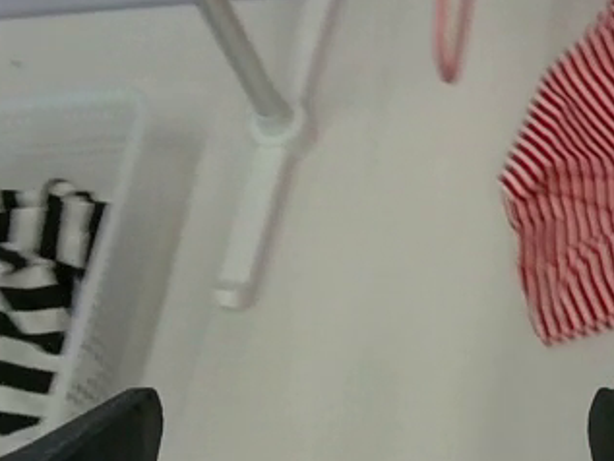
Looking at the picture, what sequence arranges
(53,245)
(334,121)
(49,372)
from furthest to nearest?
(334,121), (53,245), (49,372)

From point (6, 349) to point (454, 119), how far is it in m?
0.427

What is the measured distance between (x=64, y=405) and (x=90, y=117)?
27.2cm

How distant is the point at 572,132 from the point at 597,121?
23 millimetres

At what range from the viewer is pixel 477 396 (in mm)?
540

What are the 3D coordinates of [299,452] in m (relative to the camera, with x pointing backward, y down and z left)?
(-0.567, 0.168, 0.006)

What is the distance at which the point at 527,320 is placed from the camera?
21.89 inches

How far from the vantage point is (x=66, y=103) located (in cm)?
70.4

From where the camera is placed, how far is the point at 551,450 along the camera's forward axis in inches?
19.74

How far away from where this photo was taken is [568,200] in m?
0.580

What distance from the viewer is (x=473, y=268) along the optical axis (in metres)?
0.595

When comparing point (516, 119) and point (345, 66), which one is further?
point (345, 66)

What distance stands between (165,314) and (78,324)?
0.376 ft

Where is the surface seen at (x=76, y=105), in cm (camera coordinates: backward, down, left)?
(-70.2, -10.8, 20.1)

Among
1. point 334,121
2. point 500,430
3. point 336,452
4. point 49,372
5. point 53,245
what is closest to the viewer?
point 500,430

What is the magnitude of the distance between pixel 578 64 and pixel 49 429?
505 millimetres

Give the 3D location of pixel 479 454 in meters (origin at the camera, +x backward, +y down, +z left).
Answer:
(-0.517, 0.158, -0.122)

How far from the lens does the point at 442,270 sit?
0.605 meters

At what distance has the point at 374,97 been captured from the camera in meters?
0.723

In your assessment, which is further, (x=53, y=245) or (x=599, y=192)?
(x=53, y=245)

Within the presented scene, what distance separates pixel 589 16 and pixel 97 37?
1.785 ft

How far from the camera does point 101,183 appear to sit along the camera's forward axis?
771mm

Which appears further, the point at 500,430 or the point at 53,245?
the point at 53,245
